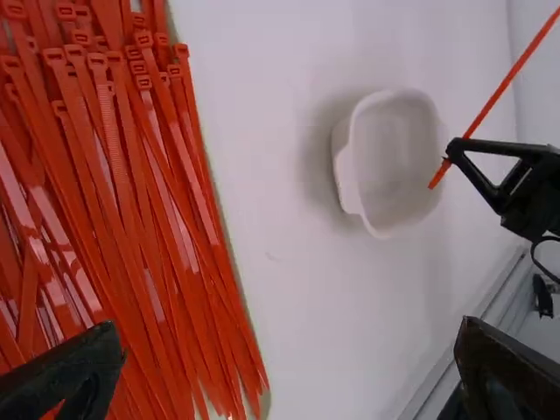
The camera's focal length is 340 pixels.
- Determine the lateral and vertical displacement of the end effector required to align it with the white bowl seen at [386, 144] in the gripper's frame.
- Go 11.9 centimetres to the right and 3.5 centimetres down.
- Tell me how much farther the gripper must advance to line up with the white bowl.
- Still 33.7 centimetres.
